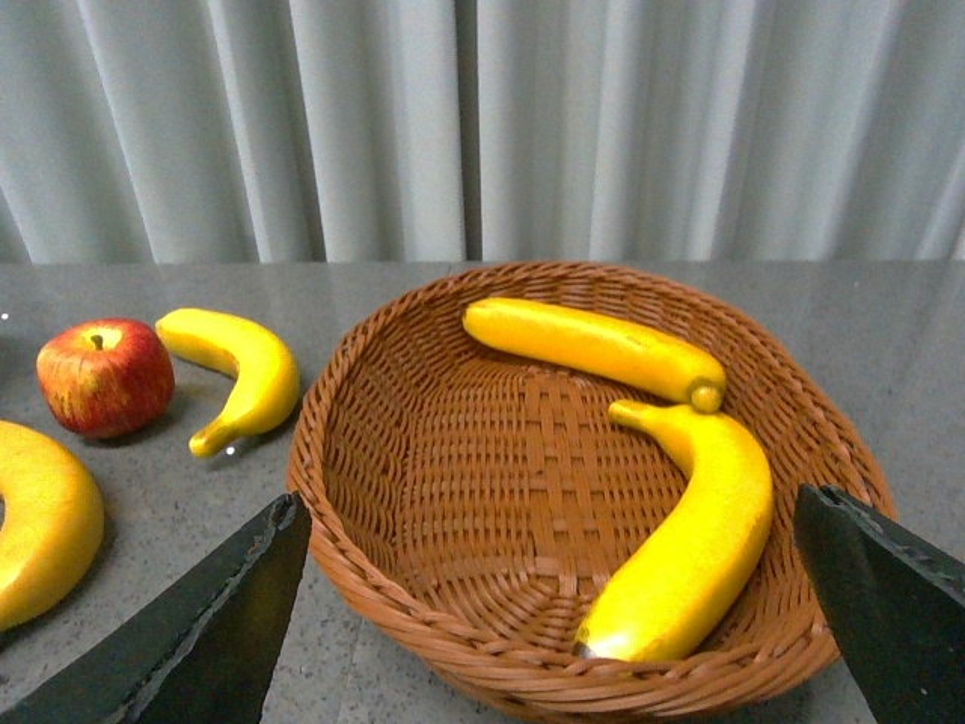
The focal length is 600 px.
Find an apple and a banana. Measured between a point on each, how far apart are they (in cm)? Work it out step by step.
Apple: at (104, 377), depth: about 35.3 cm
Banana: at (234, 362), depth: about 41.9 cm
Gap across the image: about 5.1 cm
Depth gap = 41.9 - 35.3 = 6.6 cm
Straight-line distance = sqrt(gap across the image^2 + depth gap^2) = sqrt(5.1^2 + 6.6^2) = 8.3 cm
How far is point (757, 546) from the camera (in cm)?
24.3
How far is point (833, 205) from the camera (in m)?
0.64
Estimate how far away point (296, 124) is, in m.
0.63
